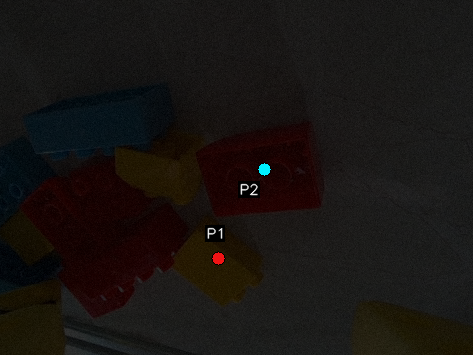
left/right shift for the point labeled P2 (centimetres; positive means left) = -2.5
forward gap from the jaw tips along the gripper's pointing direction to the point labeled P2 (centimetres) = 8.3
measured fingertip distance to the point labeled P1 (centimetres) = 11.1
